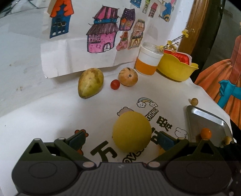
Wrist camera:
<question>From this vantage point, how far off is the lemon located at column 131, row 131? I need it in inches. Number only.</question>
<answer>5.5</answer>
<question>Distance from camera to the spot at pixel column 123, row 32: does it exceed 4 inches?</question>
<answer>yes</answer>
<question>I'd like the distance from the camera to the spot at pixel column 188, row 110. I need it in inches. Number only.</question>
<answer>10.9</answer>
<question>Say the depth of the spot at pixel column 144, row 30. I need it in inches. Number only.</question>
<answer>12.9</answer>
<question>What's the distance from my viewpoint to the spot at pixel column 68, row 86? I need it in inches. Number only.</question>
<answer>9.2</answer>
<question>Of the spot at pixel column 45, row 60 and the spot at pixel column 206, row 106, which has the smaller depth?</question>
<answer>spot at pixel column 45, row 60</answer>
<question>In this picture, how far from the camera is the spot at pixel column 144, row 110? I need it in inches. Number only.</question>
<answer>9.7</answer>
